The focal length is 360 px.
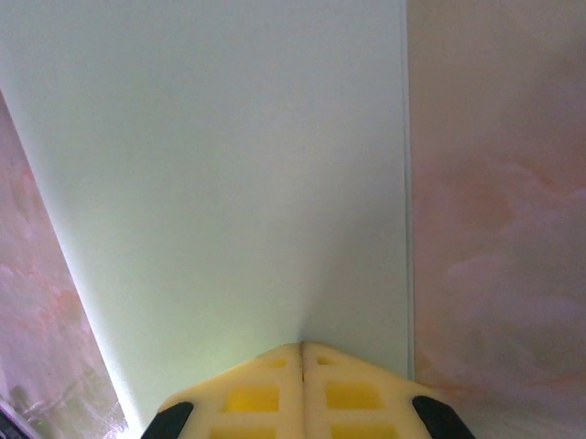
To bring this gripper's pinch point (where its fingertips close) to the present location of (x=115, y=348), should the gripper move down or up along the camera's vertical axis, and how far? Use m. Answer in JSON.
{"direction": "down", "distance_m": 0.020}

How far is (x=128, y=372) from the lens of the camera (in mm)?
154

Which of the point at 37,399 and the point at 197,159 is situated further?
the point at 37,399

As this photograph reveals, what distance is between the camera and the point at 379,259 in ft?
0.237

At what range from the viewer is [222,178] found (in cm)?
8.7

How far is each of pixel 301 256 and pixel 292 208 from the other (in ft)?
0.038

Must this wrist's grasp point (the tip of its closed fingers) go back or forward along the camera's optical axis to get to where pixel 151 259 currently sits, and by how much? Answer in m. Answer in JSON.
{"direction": "forward", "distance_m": 0.023}

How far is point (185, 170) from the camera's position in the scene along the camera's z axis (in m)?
0.093

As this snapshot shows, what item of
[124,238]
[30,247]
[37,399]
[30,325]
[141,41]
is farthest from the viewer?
[37,399]

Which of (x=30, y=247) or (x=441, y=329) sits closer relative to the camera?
(x=441, y=329)

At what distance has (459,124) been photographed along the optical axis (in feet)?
0.187

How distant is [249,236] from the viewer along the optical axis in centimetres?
8.9

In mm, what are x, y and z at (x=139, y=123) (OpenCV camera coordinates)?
(-43, -27, 97)

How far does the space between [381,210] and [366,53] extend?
0.028m

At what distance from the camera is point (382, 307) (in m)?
0.076

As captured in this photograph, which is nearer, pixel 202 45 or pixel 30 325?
pixel 202 45

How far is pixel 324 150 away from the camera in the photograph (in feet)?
0.230

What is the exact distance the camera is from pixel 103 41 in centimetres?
9.4

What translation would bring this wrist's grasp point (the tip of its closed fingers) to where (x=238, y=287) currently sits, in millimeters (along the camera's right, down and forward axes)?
(-17, -18, 4)

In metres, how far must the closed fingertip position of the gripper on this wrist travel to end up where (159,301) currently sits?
0.057

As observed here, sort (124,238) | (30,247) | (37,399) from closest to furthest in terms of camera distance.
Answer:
(124,238)
(30,247)
(37,399)

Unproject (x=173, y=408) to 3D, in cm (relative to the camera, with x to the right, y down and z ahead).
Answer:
(-2.1, 3.3, 6.2)

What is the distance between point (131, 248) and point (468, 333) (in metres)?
0.105

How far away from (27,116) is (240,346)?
0.378ft

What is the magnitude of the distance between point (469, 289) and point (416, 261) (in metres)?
0.011

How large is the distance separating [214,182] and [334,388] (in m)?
0.054

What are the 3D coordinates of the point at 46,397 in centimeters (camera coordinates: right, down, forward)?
(-18.7, 13.3, 26.5)
